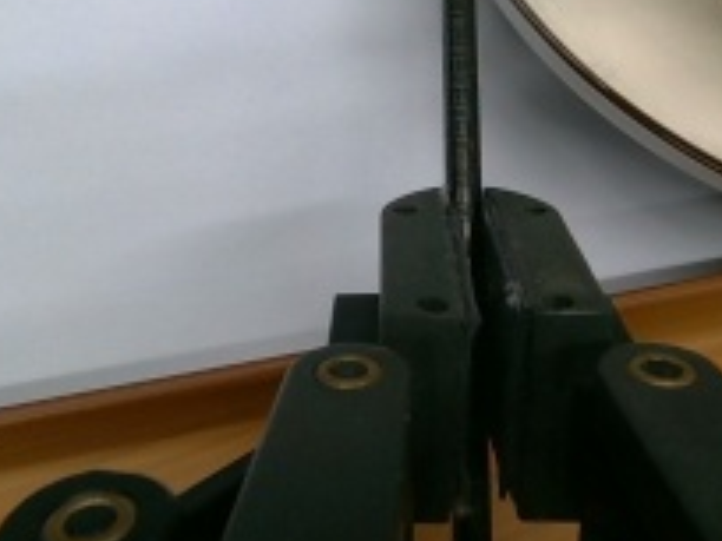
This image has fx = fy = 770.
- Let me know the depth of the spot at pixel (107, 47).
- ~5.6 inches.
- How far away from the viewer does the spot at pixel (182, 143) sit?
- ~5.5 inches.
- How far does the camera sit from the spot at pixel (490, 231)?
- ~3.8 inches.
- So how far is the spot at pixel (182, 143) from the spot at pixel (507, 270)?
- ~3.0 inches.
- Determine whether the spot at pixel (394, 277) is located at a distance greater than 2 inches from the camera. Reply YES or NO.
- YES.
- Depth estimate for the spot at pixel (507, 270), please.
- ~3.3 inches.
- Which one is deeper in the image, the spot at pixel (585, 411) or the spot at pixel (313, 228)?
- The spot at pixel (313, 228).
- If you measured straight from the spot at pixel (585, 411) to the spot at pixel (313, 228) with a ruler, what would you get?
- ~2.9 inches.
